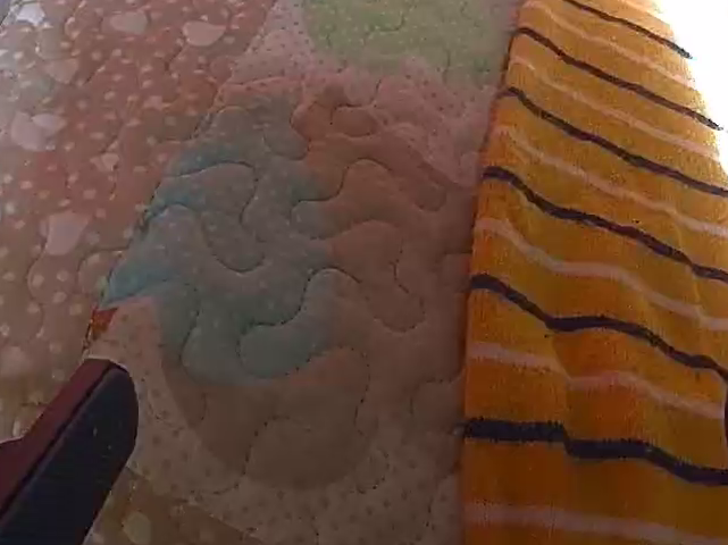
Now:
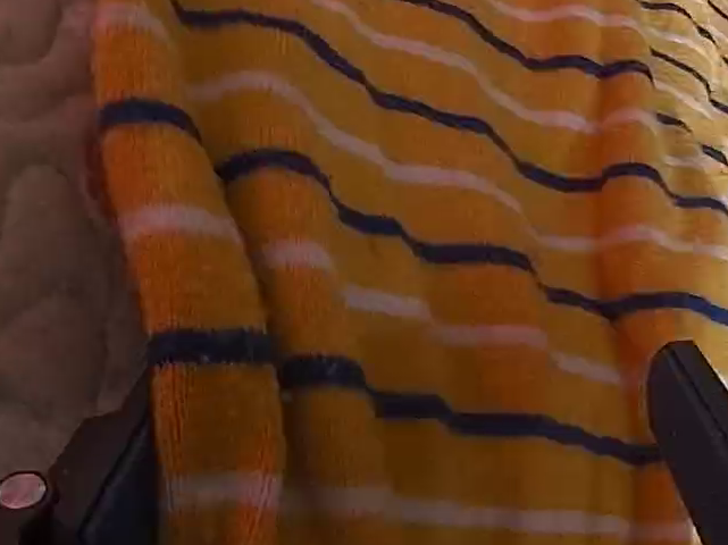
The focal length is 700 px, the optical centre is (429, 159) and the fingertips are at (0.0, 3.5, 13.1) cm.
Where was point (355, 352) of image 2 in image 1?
[657, 439]
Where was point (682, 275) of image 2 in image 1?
out of view
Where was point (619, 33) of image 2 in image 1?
out of view
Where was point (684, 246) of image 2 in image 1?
out of view
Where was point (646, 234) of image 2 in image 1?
out of view
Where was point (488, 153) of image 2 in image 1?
out of view
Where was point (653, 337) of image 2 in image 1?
out of view
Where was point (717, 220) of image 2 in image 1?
out of view
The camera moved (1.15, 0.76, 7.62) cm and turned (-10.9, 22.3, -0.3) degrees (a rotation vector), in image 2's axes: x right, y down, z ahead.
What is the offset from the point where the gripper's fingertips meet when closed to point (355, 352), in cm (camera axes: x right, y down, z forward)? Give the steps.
Match in image 1: (657, 439)
Lens distortion: too large to triangulate
Depth by eye ≈ 12.3 cm
Right of the camera = (x − centre x) × depth ÷ focal length = (355 − 429) × 12.3 ÷ 700 = -1.3 cm
Down from the camera = (y − centre y) × depth ÷ focal length = (352 − 159) × 12.3 ÷ 700 = 3.4 cm
From the fingertips = (right, down, depth) − fingertips = (-1.3, 3.4, 12.3) − (0.0, 3.5, 13.1) = (-1.3, -0.1, -0.8) cm
Between the fingers? yes
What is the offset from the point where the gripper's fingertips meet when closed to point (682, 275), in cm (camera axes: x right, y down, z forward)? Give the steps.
Match in image 1: out of view, so can't triangulate
Depth by eye ≈ 17.9 cm
Right of the camera ≈ 6.8 cm
Down from the camera ≈ 3.1 cm
From the fingertips = (right, down, depth) − fingertips = (6.8, 3.1, 17.9) − (0.0, 3.5, 13.1) = (6.8, -0.4, 4.8) cm
Between the fingers? no
